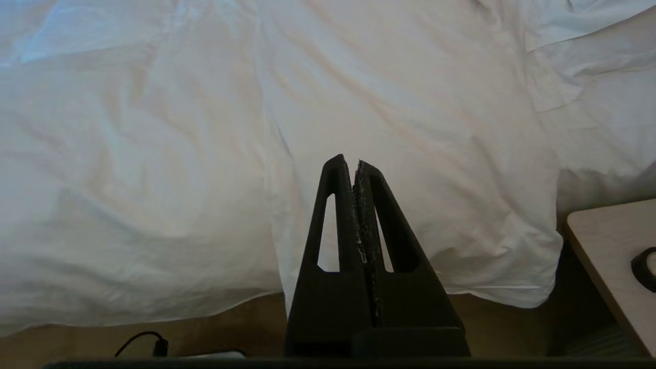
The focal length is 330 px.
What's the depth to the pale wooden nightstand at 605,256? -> 43 cm.
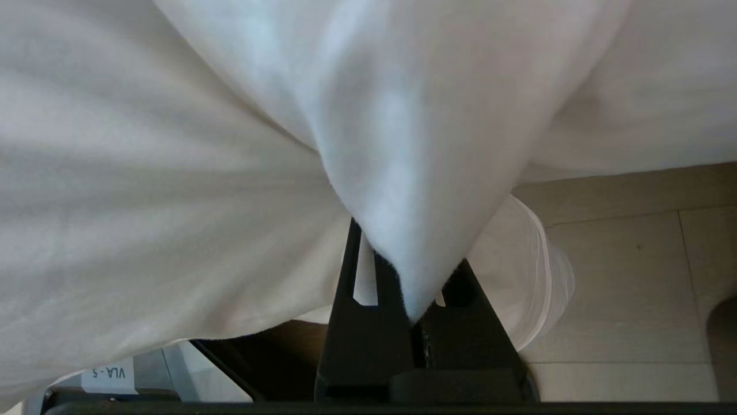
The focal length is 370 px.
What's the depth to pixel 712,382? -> 51 cm.
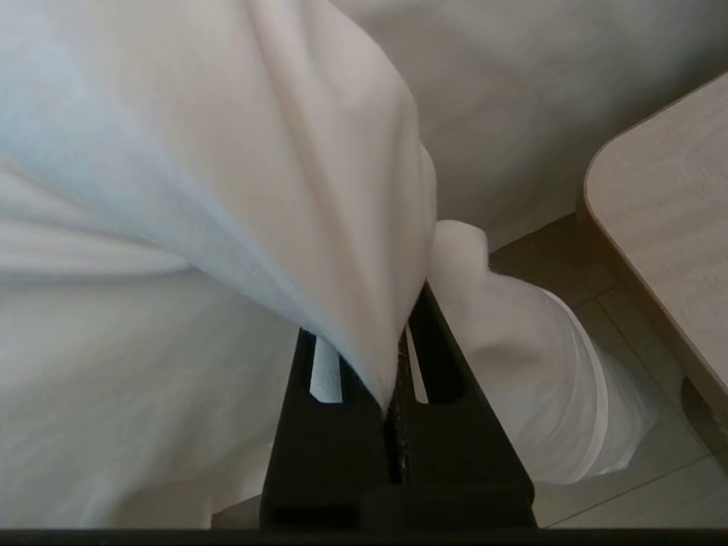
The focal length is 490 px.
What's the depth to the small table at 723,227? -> 16 cm.
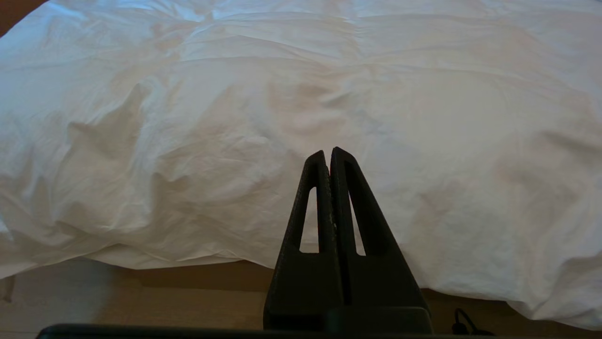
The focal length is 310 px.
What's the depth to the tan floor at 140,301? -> 82 cm.
